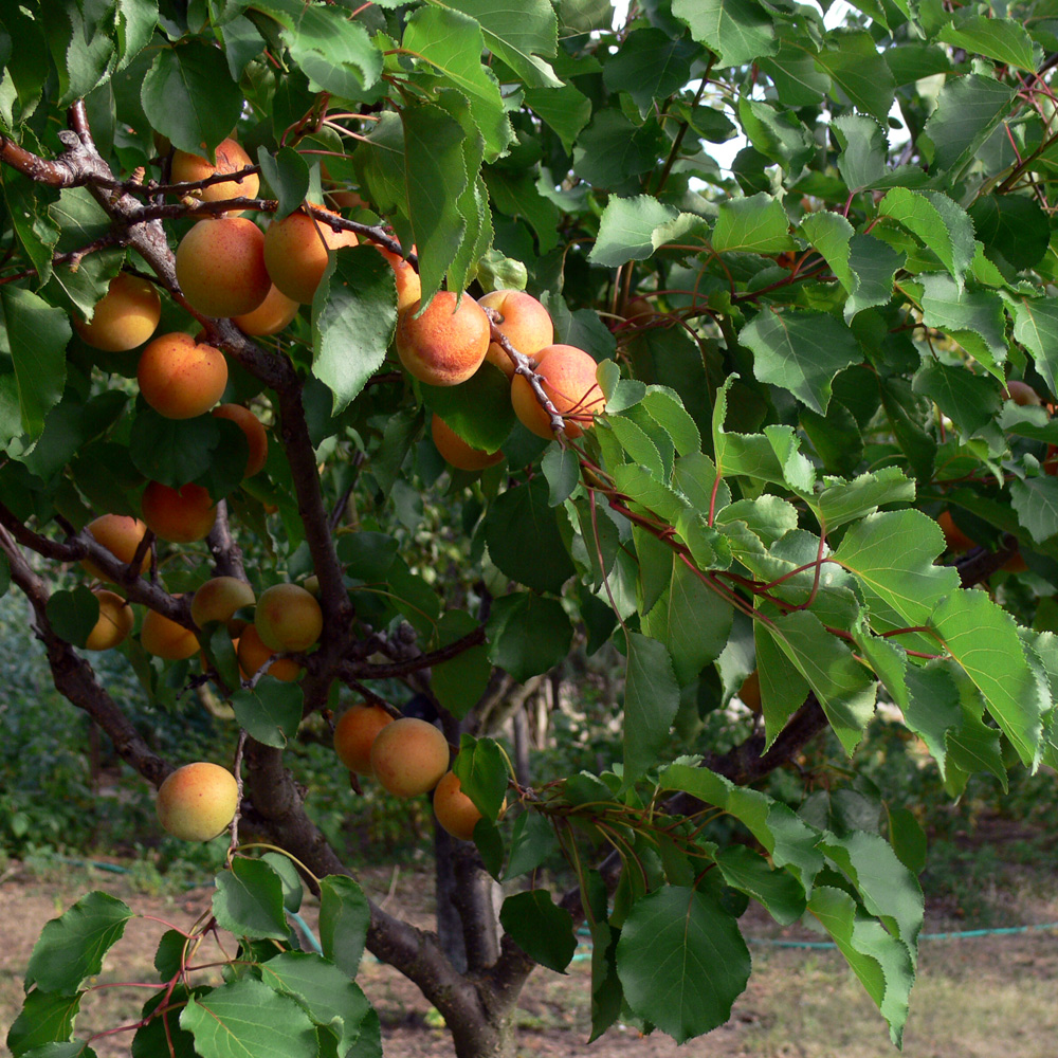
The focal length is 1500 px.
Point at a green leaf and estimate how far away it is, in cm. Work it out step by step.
Pixel: (995, 667)
Endpoints: (952, 593), (1039, 749)
Size in the image = √((1039 − 952)² + (749 − 593)²) = 179 px
True size ≈ 7.3 cm
Distance = focal length × true size ÷ size in the image = 1500 × 7.3 ÷ 179 = 61.2 cm
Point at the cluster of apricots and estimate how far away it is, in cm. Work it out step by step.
Pixel: (472, 347)
Endpoints: (398, 320), (601, 408)
Size in the image = √((601 − 398)² + (408 − 320)²) = 221 px
True size ≈ 10.2 cm
Distance = focal length × true size ÷ size in the image = 1500 × 10.2 ÷ 221 = 69.2 cm
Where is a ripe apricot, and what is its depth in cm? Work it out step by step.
Pixel: (223, 267)
Endpoints: (219, 217), (227, 315)
Size in the image = √((227 − 219)² + (315 − 217)²) = 98 px
True size ≈ 4.6 cm
Distance = focal length × true size ÷ size in the image = 1500 × 4.6 ÷ 98 = 70.4 cm
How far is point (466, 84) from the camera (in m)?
0.594
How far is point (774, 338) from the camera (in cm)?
79.8
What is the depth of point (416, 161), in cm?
60.1
